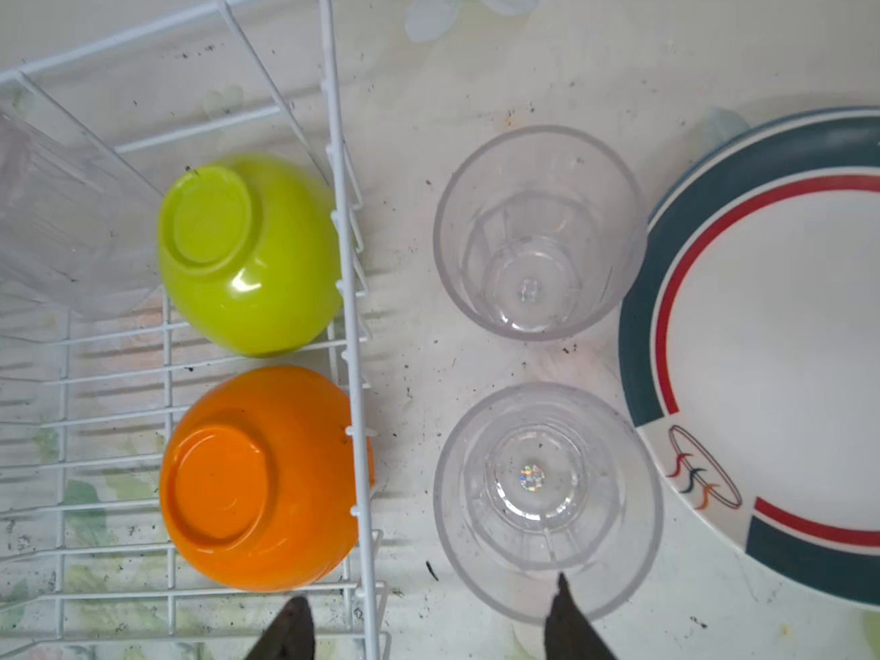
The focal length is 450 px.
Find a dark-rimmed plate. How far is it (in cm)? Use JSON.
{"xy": [850, 359], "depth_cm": 21.1}
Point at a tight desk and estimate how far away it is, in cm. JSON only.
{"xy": [702, 43], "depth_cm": 26.3}
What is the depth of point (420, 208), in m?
0.287
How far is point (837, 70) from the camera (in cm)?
24.6
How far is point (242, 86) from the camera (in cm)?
32.7
